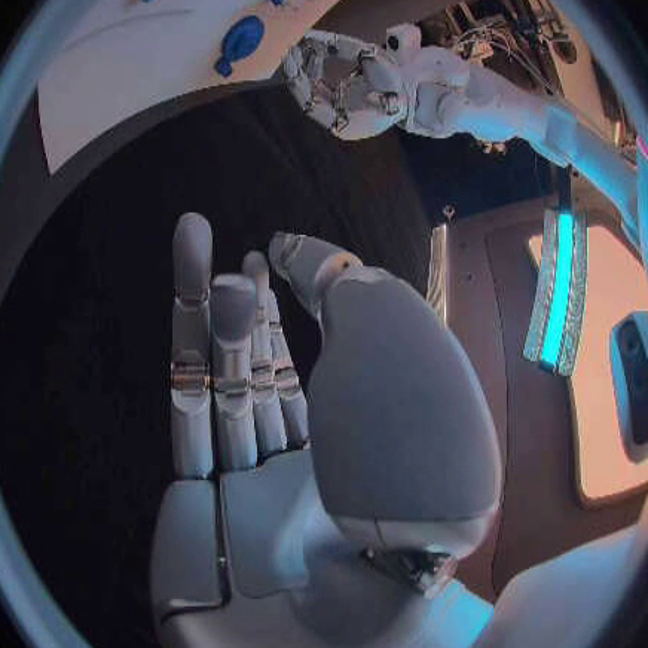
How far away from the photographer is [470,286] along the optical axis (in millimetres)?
1742

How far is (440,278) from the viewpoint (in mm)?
2083

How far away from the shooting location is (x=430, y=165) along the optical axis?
2013 millimetres

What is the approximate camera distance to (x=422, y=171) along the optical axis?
82.76 inches

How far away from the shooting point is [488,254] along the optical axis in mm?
1723

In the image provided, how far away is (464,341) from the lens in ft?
5.010

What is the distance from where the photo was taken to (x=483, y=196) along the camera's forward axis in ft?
6.360

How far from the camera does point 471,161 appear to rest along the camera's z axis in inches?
68.57

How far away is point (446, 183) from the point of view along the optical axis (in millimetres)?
2074
